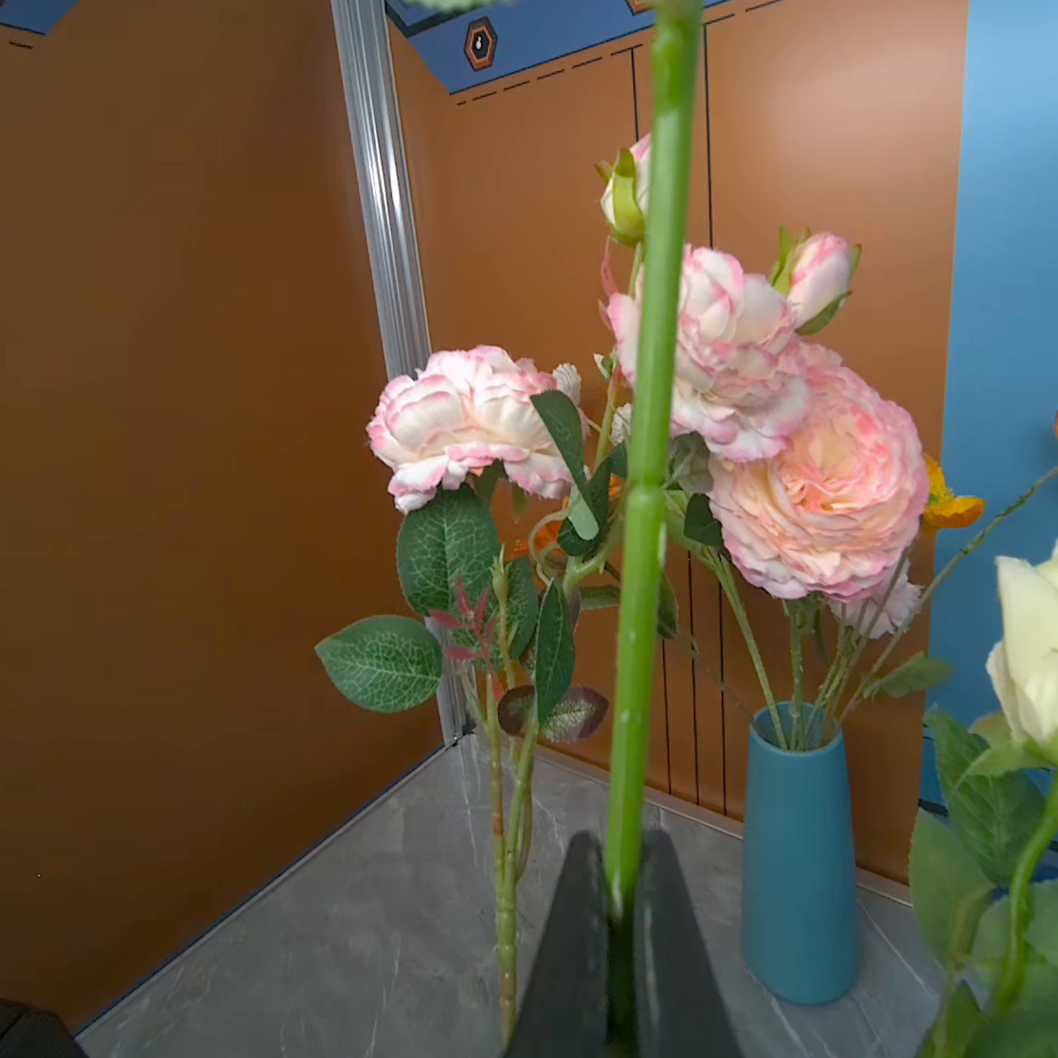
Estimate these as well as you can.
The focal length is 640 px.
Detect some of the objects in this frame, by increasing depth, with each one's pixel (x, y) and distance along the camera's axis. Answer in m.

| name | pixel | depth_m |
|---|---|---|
| pink flower | [736, 387] | 0.184 |
| pink flower | [832, 514] | 0.204 |
| pink flower | [822, 266] | 0.206 |
| pink flower | [463, 413] | 0.208 |
| pink flower | [905, 595] | 0.472 |
| blue vase | [801, 940] | 0.505 |

